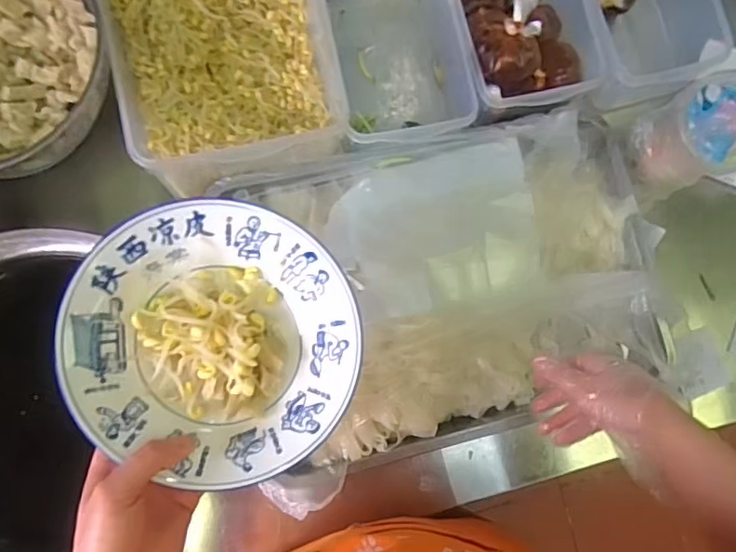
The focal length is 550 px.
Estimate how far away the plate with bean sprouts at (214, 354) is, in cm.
39.8
